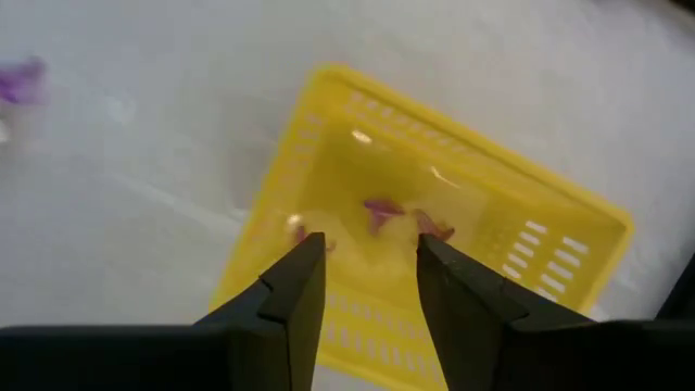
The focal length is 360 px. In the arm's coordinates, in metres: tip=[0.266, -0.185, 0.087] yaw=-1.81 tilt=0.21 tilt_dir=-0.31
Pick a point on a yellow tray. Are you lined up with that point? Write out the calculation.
Yellow tray: at (326, 196)
Going straight down, the gripper lands at: (361, 203)
Offset right in the image ≈ -0.020 m
Offset up in the image ≈ 0.004 m
Image right, in the arm's axes = (cos(yaw), sin(yaw)) = (cos(-1.81), sin(-1.81)) = (-0.237, -0.972)
Image up, in the arm's axes = (-sin(yaw), cos(yaw)) = (0.972, -0.237)
Move = offset right × image right + offset up × image up = -0.020 × (-0.237, -0.972) + 0.004 × (0.972, -0.237) = (0.009, 0.018) m
Goal = tip + move = (0.266, -0.185) + (0.009, 0.018) = (0.275, -0.167) m
Length of the move = √(0.009² + 0.018²) = 0.02012 m
Lined up (within 0.02 m)? 0.02012 ≥ 0.02, so no
